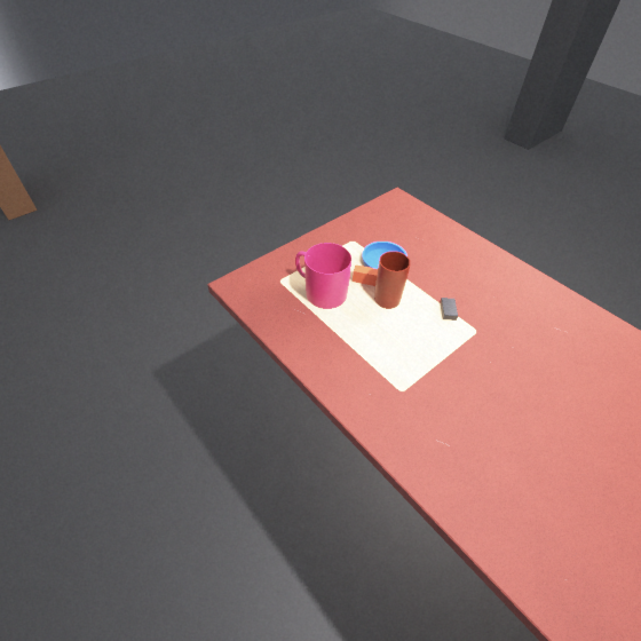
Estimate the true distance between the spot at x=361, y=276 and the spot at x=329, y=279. ~131 mm
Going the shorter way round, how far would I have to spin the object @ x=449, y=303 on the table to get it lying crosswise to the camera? ~86 degrees
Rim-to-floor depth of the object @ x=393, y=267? ~109 mm
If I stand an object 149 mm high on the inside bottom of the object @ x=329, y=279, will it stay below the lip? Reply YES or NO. NO
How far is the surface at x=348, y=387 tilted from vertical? ~90 degrees
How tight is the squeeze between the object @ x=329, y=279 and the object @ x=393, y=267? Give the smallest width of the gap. ~56 mm
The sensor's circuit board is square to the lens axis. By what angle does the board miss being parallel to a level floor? ~41 degrees
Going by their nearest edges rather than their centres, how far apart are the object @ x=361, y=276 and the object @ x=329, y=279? ~23 mm
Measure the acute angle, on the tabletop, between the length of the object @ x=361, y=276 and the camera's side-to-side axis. ~15 degrees
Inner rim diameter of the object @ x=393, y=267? ~58 mm
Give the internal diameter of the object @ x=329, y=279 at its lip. ~95 mm
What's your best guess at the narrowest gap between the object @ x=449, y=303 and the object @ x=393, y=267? ~86 mm
